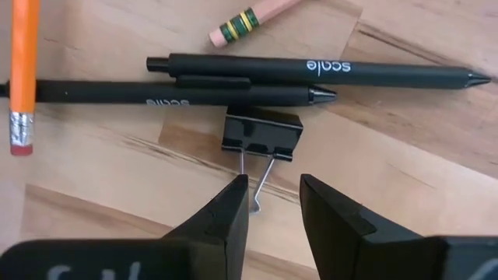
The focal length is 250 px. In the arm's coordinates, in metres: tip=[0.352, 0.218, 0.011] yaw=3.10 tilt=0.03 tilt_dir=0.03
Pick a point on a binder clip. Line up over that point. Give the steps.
Binder clip: at (261, 130)
Where the gripper would land: (276, 165)
Gap right in the image ~ -0.007 m
Gap up in the image ~ 0.022 m
Image right, in the arm's axes = (cos(yaw), sin(yaw)) = (cos(3.10), sin(3.10)) = (-0.999, 0.042)
Image up, in the arm's axes = (-sin(yaw), cos(yaw)) = (-0.042, -0.999)
Move = gap right * image right + gap up * image up = -0.007 * (-0.999, 0.042) + 0.022 * (-0.042, -0.999) = (0.006, -0.022) m
Target = tip + move = (0.352, 0.218) + (0.006, -0.022) = (0.358, 0.196) m
Length of the move = sqrt(0.006**2 + (-0.022)**2) = 0.023 m
Lined up before the move (within 0.02 m)? 0.023 >= 0.02, so no
